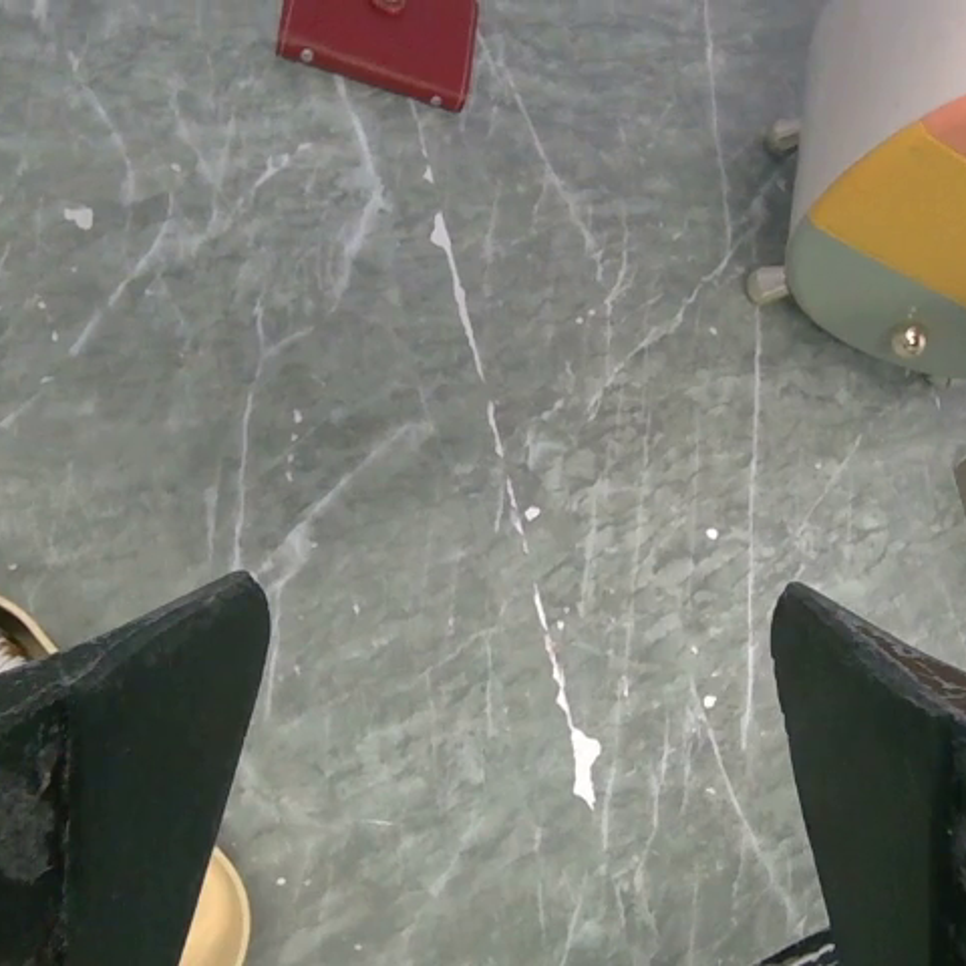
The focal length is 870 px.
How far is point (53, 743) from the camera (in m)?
0.086
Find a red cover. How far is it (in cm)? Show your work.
Pixel: (391, 41)
Edge pixels: (284, 56), (471, 56)
Size in the image = 471 - 284 = 187 px
Actual size ≈ 10.5 cm
Distance = focal length * actual size / size in the image = 870 * 10.5 / 187 = 48.9 cm
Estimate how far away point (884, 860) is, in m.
0.099
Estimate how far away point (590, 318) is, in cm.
50.7
